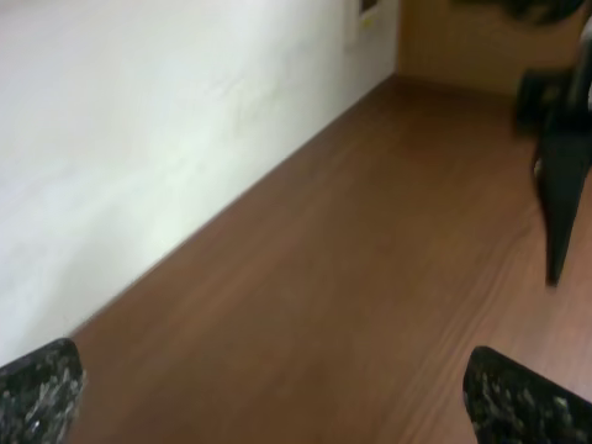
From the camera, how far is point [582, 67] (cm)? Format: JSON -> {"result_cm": 18.5}
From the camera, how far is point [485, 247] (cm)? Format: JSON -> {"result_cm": 57.0}
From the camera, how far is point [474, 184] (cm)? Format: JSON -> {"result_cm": 67.5}
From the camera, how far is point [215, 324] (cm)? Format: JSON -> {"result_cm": 50.9}
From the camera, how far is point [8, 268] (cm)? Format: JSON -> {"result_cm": 42.2}
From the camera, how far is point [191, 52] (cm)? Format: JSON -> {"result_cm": 51.6}
